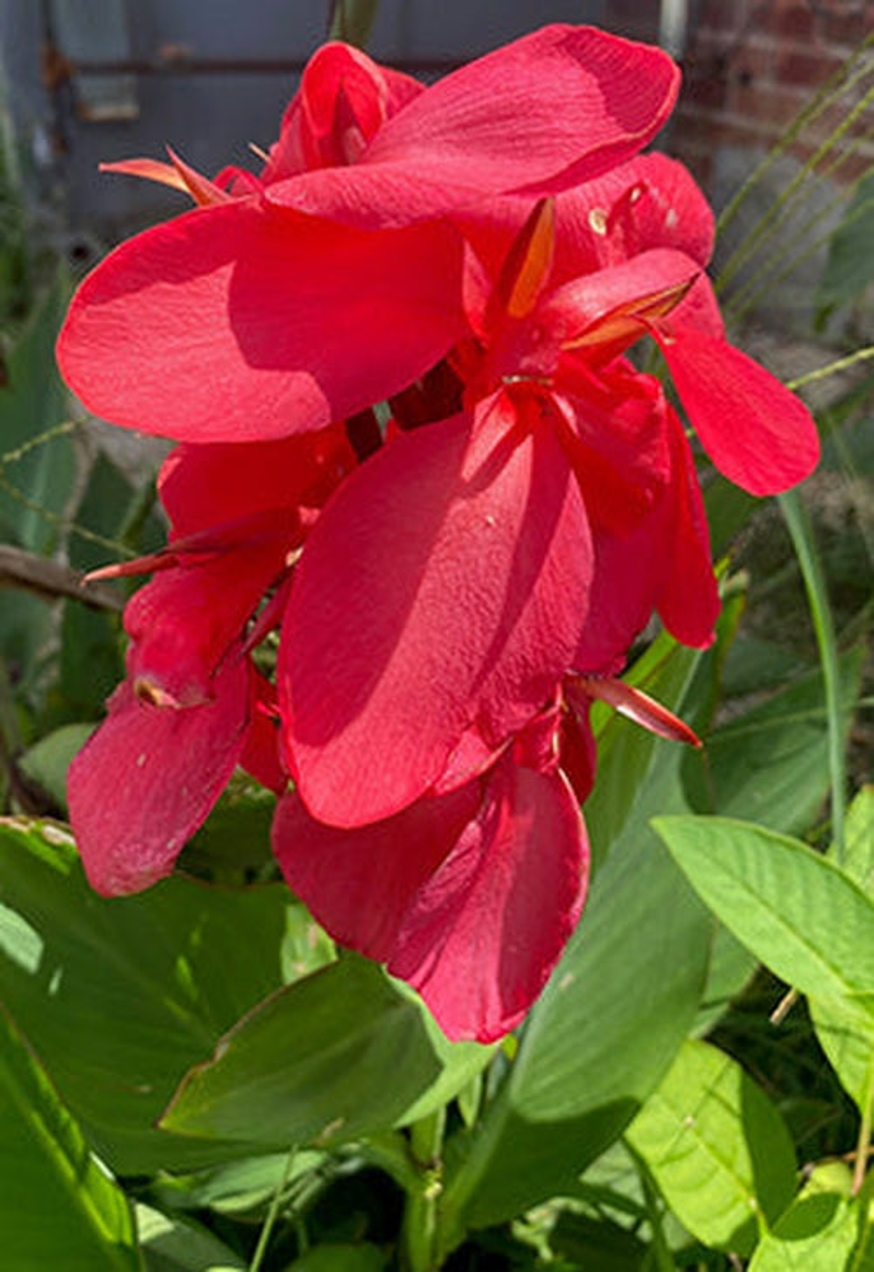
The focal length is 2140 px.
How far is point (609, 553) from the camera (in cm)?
43.4
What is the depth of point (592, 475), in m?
0.424
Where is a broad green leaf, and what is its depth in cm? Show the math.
Pixel: (587, 1039)
Edge pixels: (447, 1244), (674, 752)
Size in the image = √((674 - 447)² + (1244 - 752)²) = 542 px
Physical size ≈ 14.6 cm
Distance from the camera = focal length · physical size / size in the image = 2140 · 14.6 / 542 = 57.6 cm
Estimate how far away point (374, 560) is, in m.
0.397
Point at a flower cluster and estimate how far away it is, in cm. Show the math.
Pixel: (421, 494)
Edge pixels: (344, 941), (505, 47)
Size in the image = √((505 - 344)² + (941 - 47)²) = 908 px
Physical size ≈ 17.5 cm
Distance from the camera = focal length · physical size / size in the image = 2140 · 17.5 / 908 = 41.2 cm
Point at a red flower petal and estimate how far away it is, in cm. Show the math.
Pixel: (431, 608)
Edge pixels: (320, 817), (532, 423)
Size in the image = √((532 - 320)² + (817 - 423)²) = 447 px
Physical size ≈ 8.3 cm
Distance from the camera = focal length · physical size / size in the image = 2140 · 8.3 / 447 = 39.7 cm
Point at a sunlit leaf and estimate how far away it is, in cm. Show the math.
Pixel: (321, 1065)
Edge pixels: (164, 1114), (485, 1047)
Size in the image = √((485 - 164)² + (1114 - 1047)²) = 328 px
Physical size ≈ 7.4 cm
Distance from the camera = focal length · physical size / size in the image = 2140 · 7.4 / 328 = 48.3 cm
